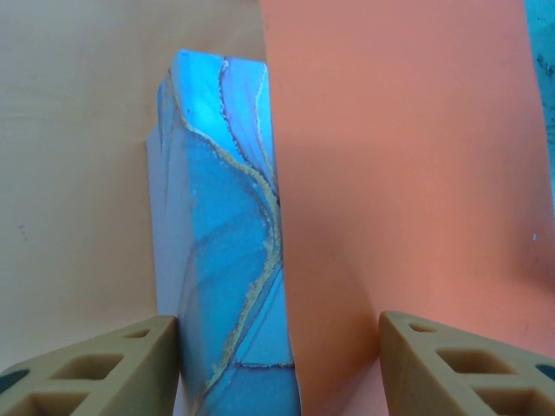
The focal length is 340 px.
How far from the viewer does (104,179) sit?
4.77 inches

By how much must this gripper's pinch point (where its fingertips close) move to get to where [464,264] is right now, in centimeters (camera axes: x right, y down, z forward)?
(5.9, -1.6, 1.1)

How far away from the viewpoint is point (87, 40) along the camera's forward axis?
12.1 centimetres

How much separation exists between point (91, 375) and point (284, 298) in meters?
0.046

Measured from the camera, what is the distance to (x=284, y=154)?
78mm

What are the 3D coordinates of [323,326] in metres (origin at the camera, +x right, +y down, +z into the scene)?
(0.012, 0.029, 0.080)

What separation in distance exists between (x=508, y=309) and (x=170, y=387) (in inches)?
4.31

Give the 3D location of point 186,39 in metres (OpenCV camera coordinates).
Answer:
(-0.036, -0.069, 0.138)

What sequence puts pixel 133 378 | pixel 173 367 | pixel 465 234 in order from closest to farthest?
1. pixel 133 378
2. pixel 173 367
3. pixel 465 234

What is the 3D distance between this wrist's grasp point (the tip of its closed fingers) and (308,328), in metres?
0.018

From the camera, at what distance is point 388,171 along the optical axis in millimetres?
95

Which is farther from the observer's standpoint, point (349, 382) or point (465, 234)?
point (465, 234)

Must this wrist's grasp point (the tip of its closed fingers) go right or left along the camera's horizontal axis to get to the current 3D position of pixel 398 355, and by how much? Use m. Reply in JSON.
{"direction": "right", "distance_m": 0.028}

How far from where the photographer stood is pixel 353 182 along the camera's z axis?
0.088 metres

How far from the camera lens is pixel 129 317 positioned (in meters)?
0.122

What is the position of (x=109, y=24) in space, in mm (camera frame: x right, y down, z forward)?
(-61, -68, 125)

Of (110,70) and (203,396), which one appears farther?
(110,70)

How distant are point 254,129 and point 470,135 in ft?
0.267

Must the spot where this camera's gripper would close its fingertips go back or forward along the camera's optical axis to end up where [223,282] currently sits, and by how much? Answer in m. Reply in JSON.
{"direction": "back", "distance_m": 0.025}

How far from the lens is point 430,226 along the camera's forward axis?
3.95 inches

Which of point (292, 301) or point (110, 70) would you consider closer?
point (292, 301)

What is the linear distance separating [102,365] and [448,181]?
107 mm

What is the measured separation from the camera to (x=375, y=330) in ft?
0.291

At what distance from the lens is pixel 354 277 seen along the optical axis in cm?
8.5

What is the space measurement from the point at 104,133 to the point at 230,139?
7.3 centimetres

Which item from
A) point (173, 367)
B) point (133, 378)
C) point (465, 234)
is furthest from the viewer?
point (465, 234)

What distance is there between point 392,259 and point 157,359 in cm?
6.4
